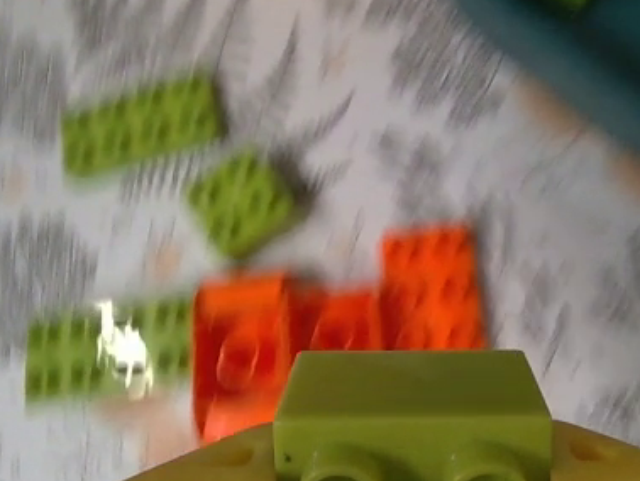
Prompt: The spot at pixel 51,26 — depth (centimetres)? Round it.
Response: 30

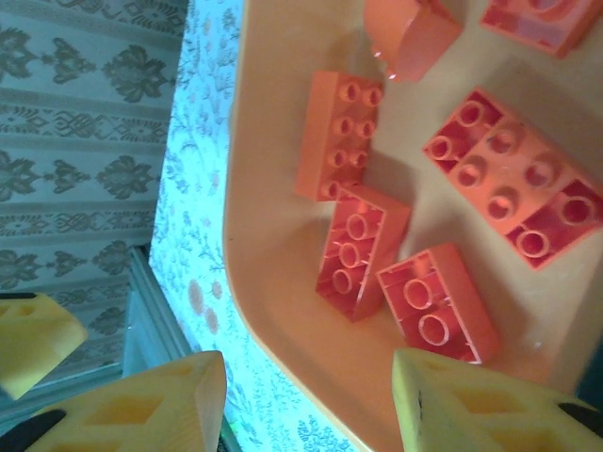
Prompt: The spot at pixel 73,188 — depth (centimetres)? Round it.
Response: 48

